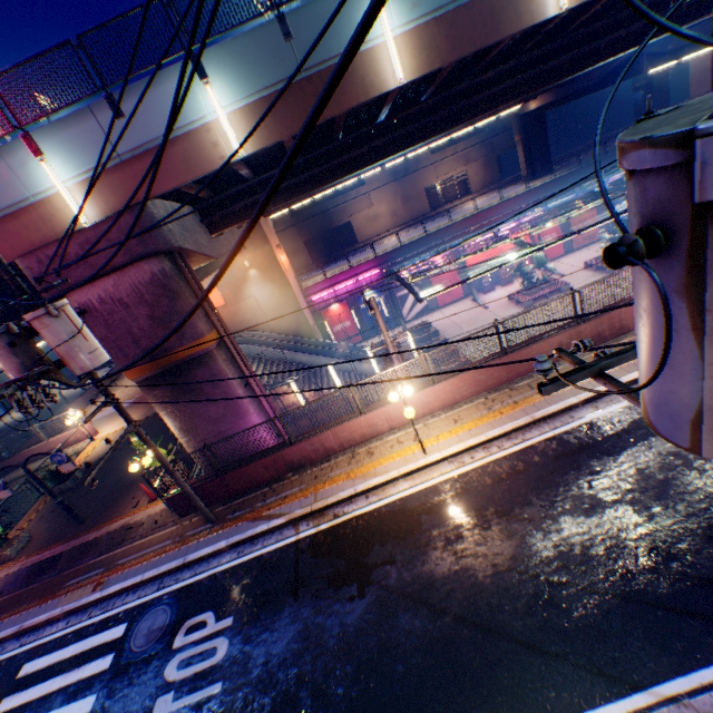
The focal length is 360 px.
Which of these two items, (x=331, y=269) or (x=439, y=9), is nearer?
(x=439, y=9)

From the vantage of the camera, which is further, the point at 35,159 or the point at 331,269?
the point at 331,269

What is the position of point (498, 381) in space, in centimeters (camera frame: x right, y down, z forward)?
(471, 83, 1183)

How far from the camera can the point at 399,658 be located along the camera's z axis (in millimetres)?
6625

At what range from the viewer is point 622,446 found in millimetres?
8594

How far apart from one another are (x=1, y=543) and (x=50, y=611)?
5.49 metres

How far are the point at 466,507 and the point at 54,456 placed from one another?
1431 cm

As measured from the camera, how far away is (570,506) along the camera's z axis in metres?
7.83

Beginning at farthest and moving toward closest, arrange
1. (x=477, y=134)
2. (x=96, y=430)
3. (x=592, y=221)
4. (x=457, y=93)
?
(x=477, y=134)
(x=592, y=221)
(x=96, y=430)
(x=457, y=93)

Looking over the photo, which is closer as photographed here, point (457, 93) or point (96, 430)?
point (457, 93)

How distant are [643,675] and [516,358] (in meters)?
7.88

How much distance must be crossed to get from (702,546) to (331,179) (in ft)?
48.4

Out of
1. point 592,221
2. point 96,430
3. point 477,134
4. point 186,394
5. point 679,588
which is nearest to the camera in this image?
point 679,588

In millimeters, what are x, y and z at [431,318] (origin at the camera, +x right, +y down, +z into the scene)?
(7218, -3689, 34219)

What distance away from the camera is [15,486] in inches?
907

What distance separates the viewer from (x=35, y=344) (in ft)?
27.1

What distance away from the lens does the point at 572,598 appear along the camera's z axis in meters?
6.41

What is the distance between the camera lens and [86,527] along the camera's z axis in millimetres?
13891

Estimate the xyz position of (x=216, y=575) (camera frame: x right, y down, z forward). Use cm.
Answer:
(-390, 610, 994)

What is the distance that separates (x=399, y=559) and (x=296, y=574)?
107 inches

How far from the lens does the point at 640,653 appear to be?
18.0 feet

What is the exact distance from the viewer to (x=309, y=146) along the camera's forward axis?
13.5m

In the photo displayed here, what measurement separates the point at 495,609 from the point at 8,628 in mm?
14445
